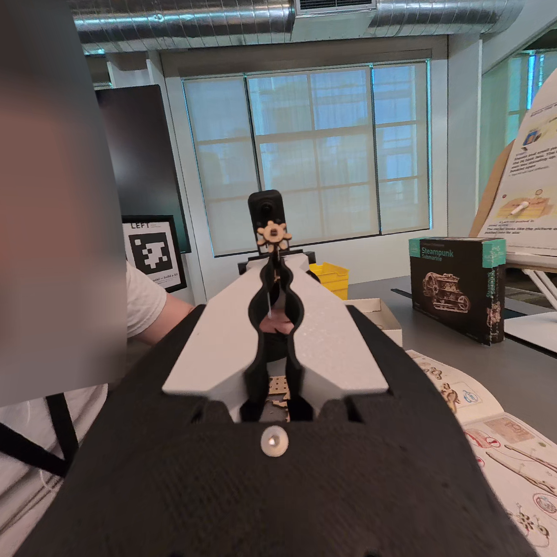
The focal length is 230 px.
From where the picture was taken, the spot at (x=279, y=75) is about 278.2 centimeters away.
The segment joining the spot at (x=127, y=395) and the spot at (x=505, y=334) has a length of 56.6 centimeters.
Measured from the camera, the farther of the spot at (x=514, y=72) and the spot at (x=127, y=395) is the spot at (x=514, y=72).
The range from the camera to the spot at (x=329, y=217) is 312.0 centimeters.
Of the spot at (x=413, y=303) and the spot at (x=159, y=301), the shallower in depth is the spot at (x=159, y=301).
The camera's distance to the spot at (x=505, y=334) comes out to 41.2 centimeters.
Measured in 3D, the distance from the spot at (x=329, y=217) to the spot at (x=159, y=301) is 296.0 centimeters.
The vector from the spot at (x=413, y=303) to the spot at (x=279, y=75) has a length of 333.8 centimeters.
